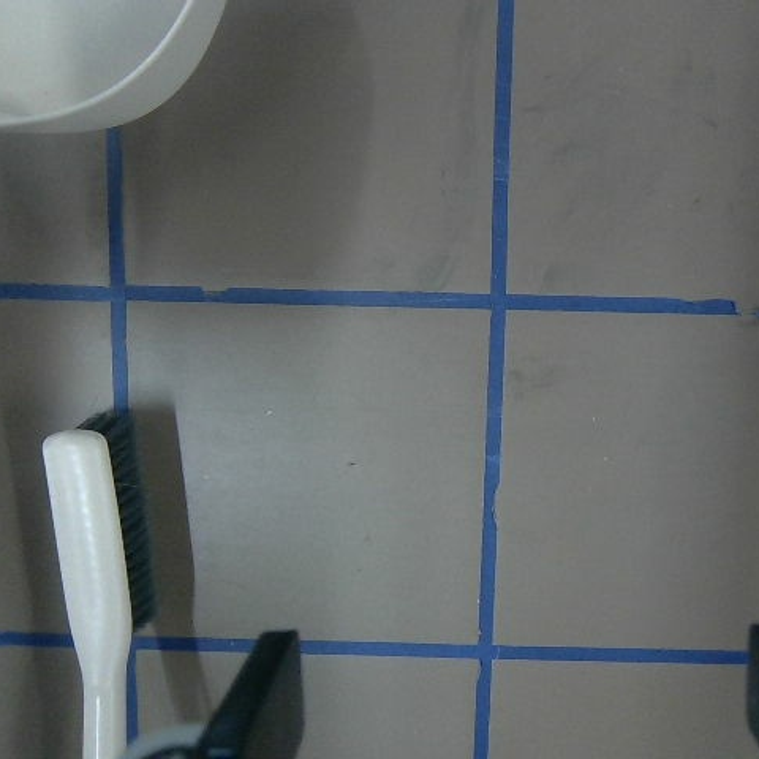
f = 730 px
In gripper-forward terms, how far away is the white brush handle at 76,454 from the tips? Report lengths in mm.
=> 266 mm
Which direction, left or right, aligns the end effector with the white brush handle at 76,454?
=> left
